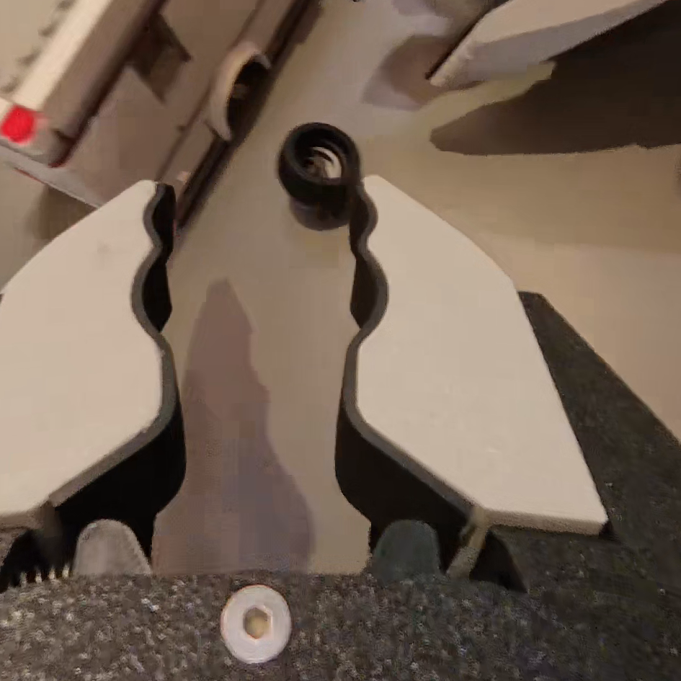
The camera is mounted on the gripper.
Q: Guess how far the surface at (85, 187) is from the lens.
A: Approximately 13.6 centimeters
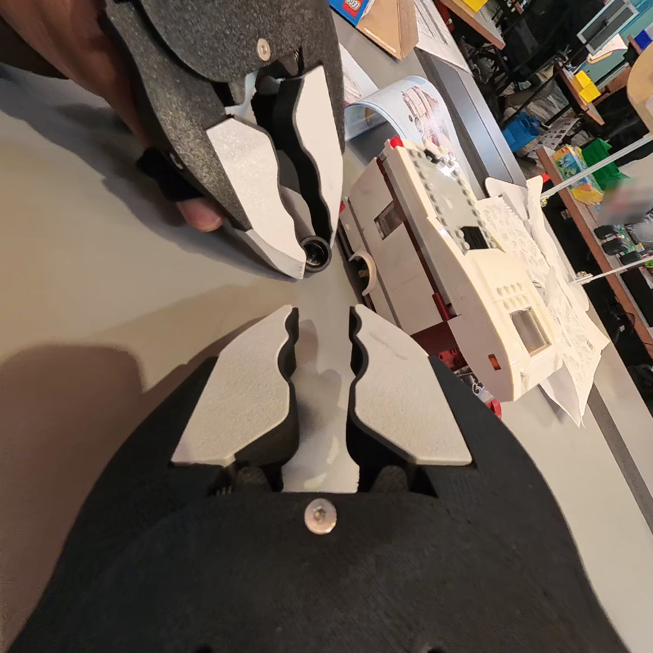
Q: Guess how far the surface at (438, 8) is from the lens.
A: Approximately 200.6 centimeters
